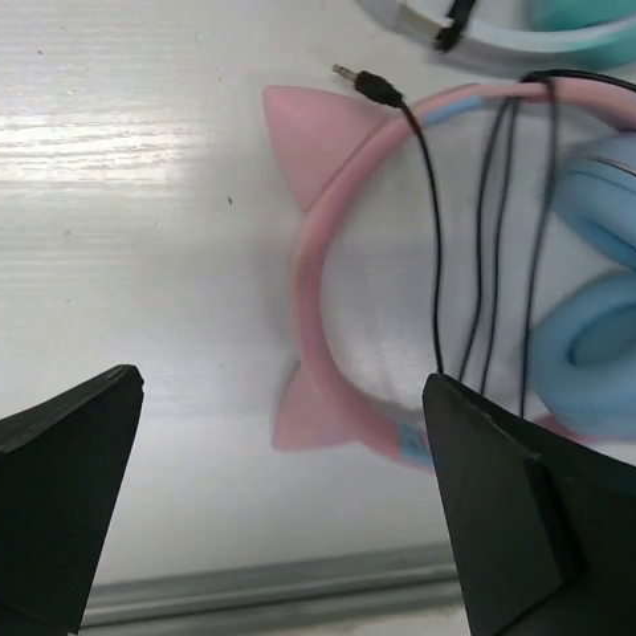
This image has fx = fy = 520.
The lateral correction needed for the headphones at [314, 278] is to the right.
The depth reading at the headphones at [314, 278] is 9.2 inches.
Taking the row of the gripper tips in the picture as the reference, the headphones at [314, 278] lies above it.
